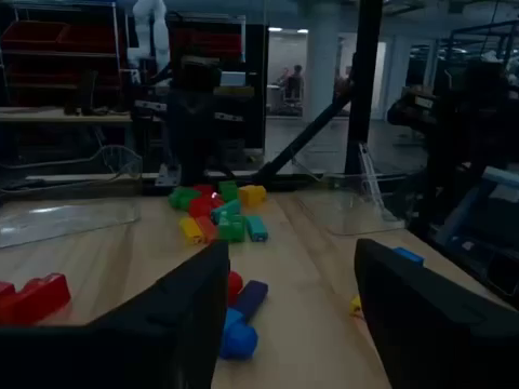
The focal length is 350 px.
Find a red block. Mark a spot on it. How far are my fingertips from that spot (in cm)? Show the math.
Where the fingertips would meet: at (297, 259), depth ≈ 11.0 cm
Red block: at (42, 297), depth ≈ 36.1 cm
Forward = object depth − fingertip depth = 36.1 − 11.0 = 25.1 cm
Right of the fingertips ≈ -24.2 cm
Down from the fingertips ≈ 8.5 cm
Distance = √(forward² + right² + down²) = √(25.1² + (-24.2)² + 8.5²) = 35.9 cm
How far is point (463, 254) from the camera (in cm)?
52.7
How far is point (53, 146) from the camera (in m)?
3.463
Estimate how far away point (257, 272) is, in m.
0.463
